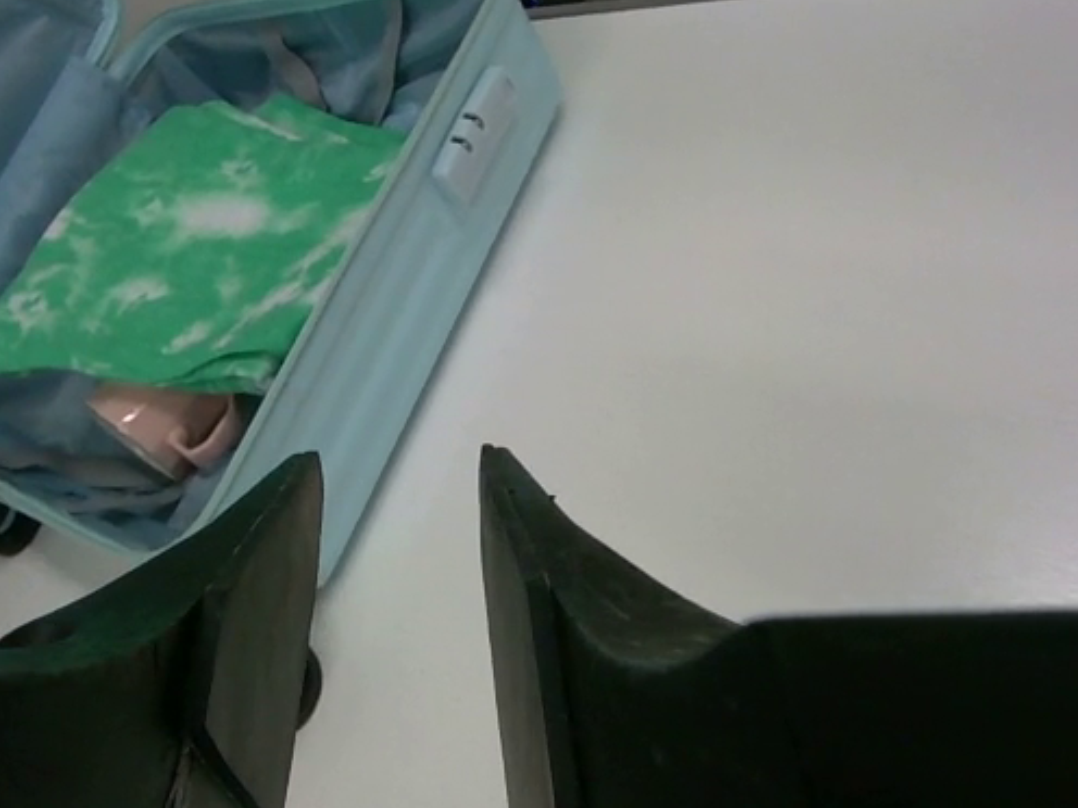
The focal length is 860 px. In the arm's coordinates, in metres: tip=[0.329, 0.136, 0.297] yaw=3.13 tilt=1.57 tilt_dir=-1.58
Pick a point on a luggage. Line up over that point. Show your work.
Luggage: at (427, 261)
Where the gripper would land: (772, 791)
Offset right in the picture ≈ -0.105 m
Offset up in the picture ≈ 0.272 m
Picture right, in the arm's axes = (cos(yaw), sin(yaw)) = (cos(3.13), sin(3.13)) = (-1.000, 0.012)
Picture up, in the arm's axes = (-sin(yaw), cos(yaw)) = (-0.012, -1.000)
Move = offset right × picture right + offset up × picture up = -0.105 × (-1.000, 0.012) + 0.272 × (-0.012, -1.000) = (0.102, -0.273) m
Target = tip + move = (0.329, 0.136) + (0.102, -0.273) = (0.431, -0.137) m
Distance to move = √(0.102² + (-0.273)²) = 0.291 m
Lined up before the move (within 0.02 m)? 0.291 ≥ 0.02, so no
